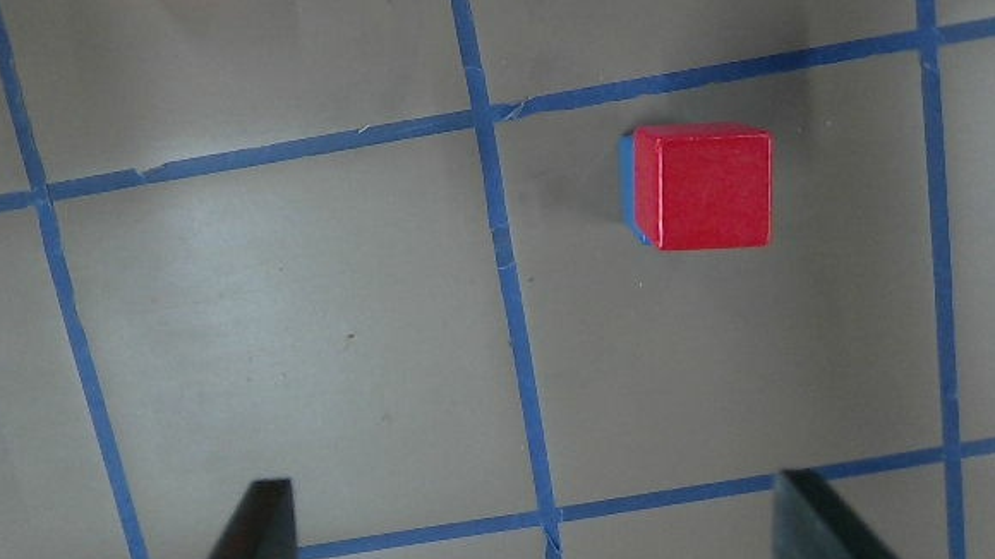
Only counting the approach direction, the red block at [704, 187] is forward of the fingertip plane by 7.0 inches.
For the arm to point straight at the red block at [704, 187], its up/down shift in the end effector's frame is 2.0 inches up.
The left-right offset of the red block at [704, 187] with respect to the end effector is 3.4 inches to the right.
